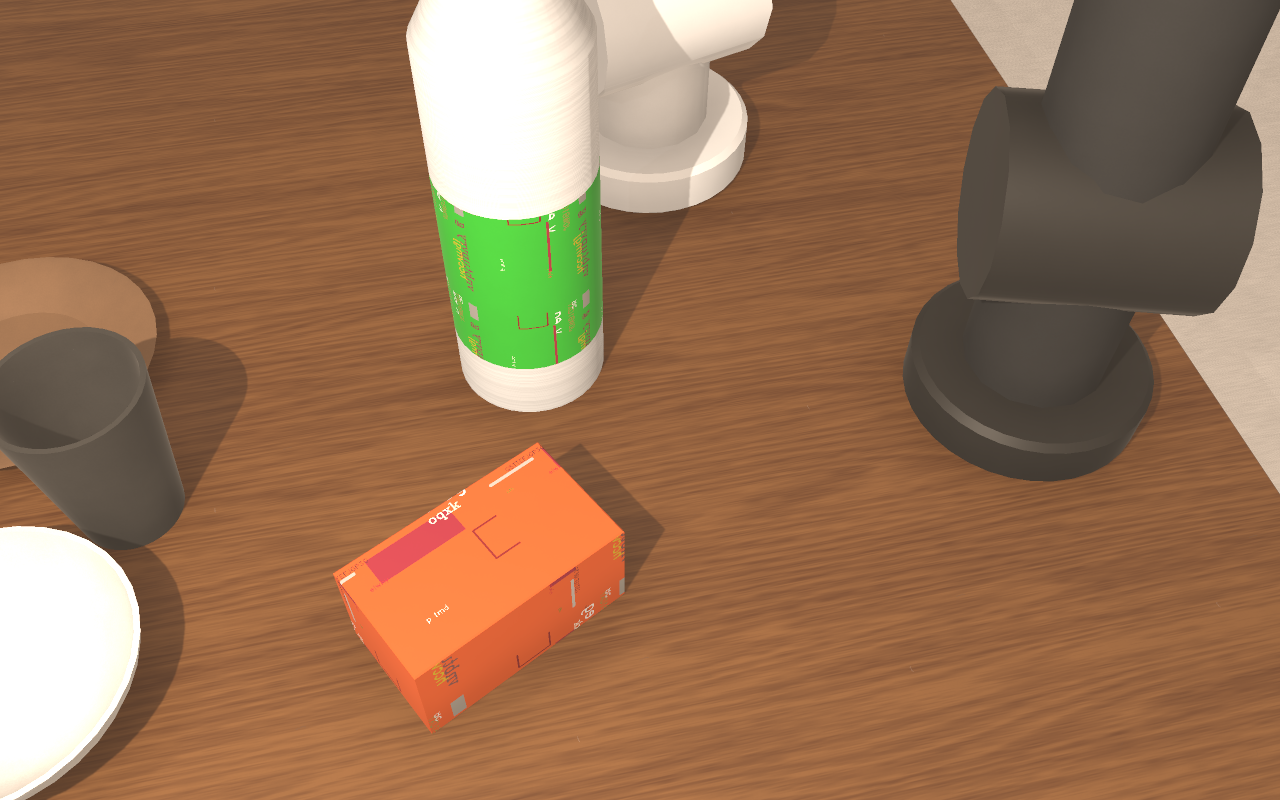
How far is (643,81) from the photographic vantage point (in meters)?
0.75

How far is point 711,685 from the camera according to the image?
59.4 cm

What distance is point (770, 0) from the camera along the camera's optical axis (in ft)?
2.40

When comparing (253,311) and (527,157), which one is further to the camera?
(253,311)

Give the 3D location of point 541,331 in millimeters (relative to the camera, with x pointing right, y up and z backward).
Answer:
(-54, 38, -645)

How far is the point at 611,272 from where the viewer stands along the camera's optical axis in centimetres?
77.2

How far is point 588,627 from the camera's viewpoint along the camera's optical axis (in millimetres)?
613

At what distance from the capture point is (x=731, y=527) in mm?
652

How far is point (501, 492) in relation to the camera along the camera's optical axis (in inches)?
23.16

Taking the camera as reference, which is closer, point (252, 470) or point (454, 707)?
point (454, 707)

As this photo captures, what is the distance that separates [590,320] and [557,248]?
7.4cm

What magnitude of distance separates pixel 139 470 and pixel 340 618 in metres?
0.13

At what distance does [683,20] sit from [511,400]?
25.1 cm

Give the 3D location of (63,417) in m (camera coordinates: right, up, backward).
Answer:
(-0.305, -0.009, -0.623)

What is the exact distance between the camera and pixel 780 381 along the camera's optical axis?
71.6 cm

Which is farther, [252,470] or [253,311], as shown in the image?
[253,311]

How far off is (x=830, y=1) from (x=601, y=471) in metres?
0.50

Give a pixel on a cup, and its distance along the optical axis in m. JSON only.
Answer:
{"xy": [72, 405], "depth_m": 0.623}
